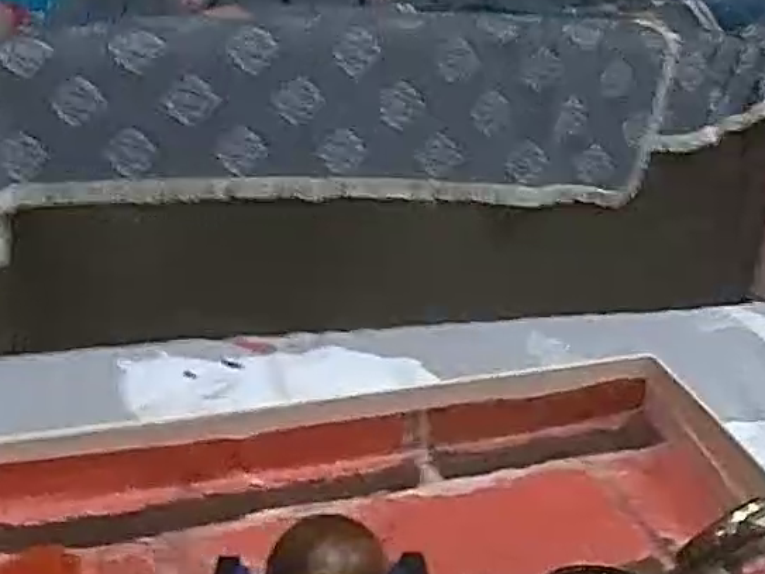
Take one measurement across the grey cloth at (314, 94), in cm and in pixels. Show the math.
Real size ≈ 32.0 cm
Edges: (312, 9), (318, 197)
Size in pixels = √((318 − 312)² + (197 − 9)²) = 188 px
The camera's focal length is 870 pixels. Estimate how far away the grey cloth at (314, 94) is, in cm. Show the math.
Depth = focal length × real size / size in pixels = 870 × 32.0 / 188 = 148.1 cm
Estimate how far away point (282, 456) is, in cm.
36.2
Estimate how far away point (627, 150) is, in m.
1.589
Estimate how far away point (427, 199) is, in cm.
153.7
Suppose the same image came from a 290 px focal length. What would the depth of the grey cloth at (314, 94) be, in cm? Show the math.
Depth = focal length × real size / size in pixels = 290 × 32.0 / 188 = 49.4 cm
